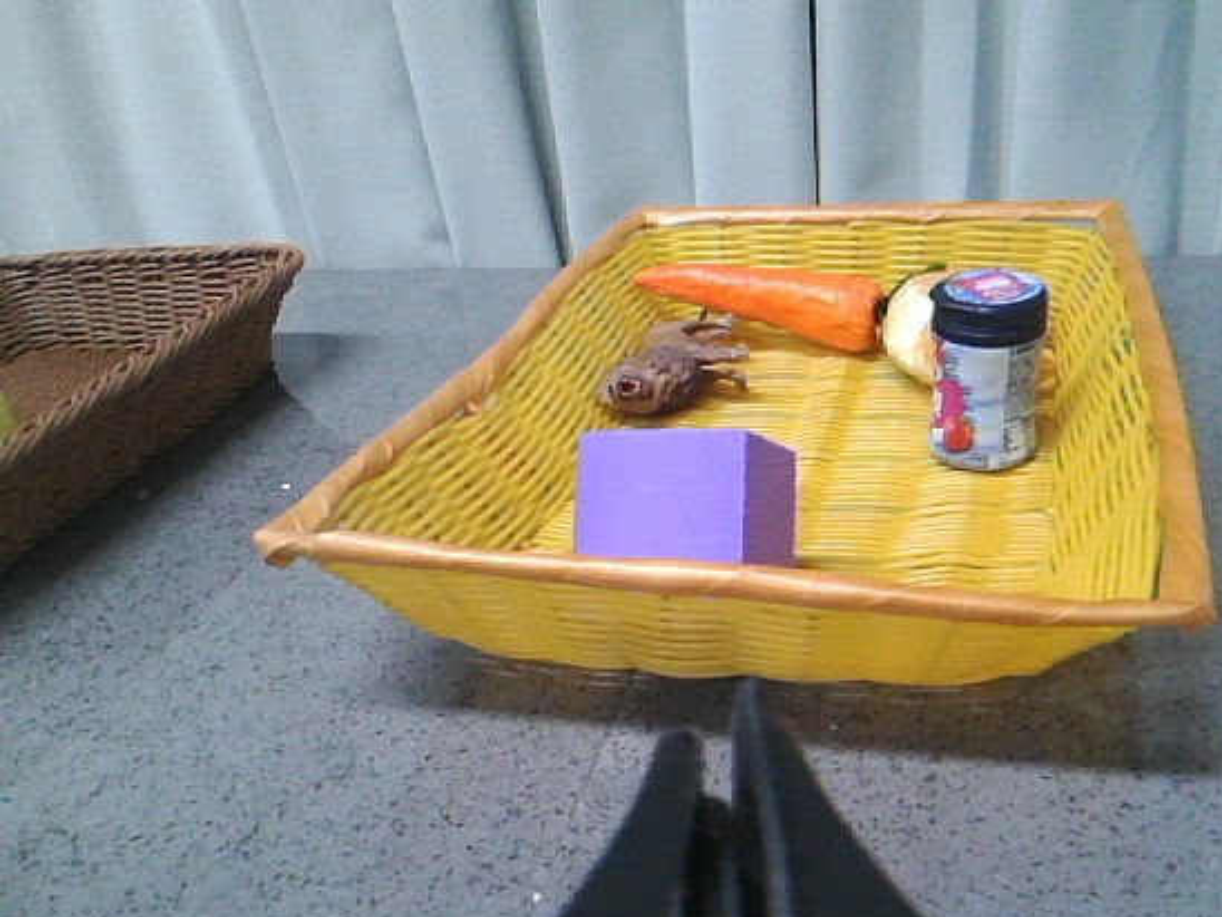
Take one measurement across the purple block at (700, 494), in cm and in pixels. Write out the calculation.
True span ≈ 7.8 cm
Edges: (575, 489), (796, 499)
Apparent span = sqrt((796 - 575)^2 + (499 - 489)^2) = 221 px
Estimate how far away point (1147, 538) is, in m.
0.34
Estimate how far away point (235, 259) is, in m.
0.68
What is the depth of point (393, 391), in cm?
64.7
